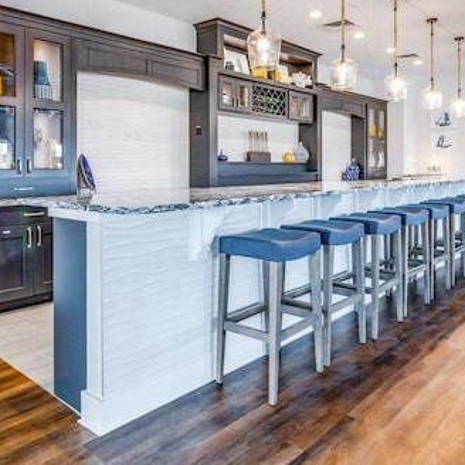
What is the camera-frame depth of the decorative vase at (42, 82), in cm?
387.1
